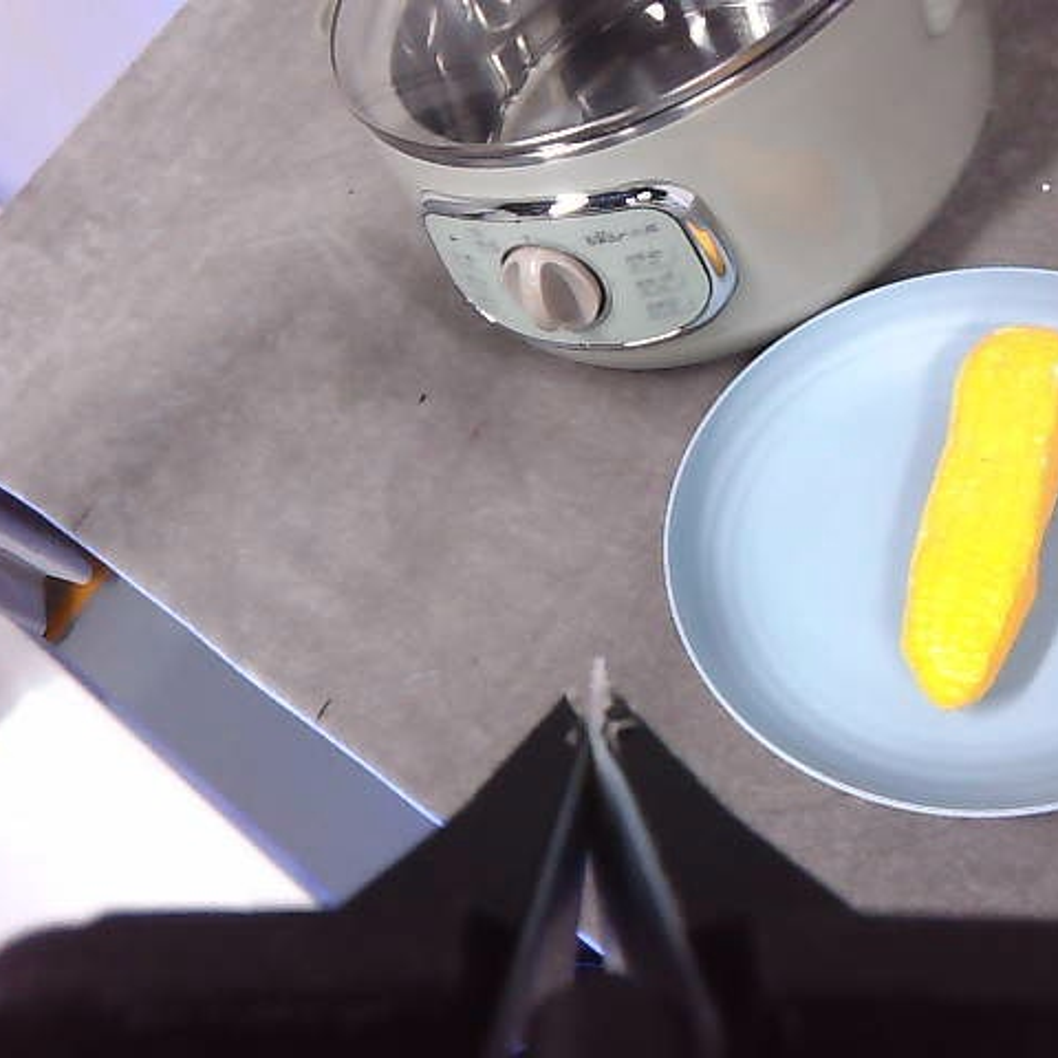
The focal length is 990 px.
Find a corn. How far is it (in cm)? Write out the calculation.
Position in the image: (1023, 384)
Endpoints: (938, 704), (1037, 329)
Apparent size = √((1037 − 938)² + (704 − 329)²) = 388 px
Real size ≈ 13.0 cm
Distance from the camera = focal length × real size ÷ apparent size = 990 × 13.0 ÷ 388 = 33.2 cm
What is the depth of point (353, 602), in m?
0.442
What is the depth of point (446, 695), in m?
0.400
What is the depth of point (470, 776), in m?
0.379
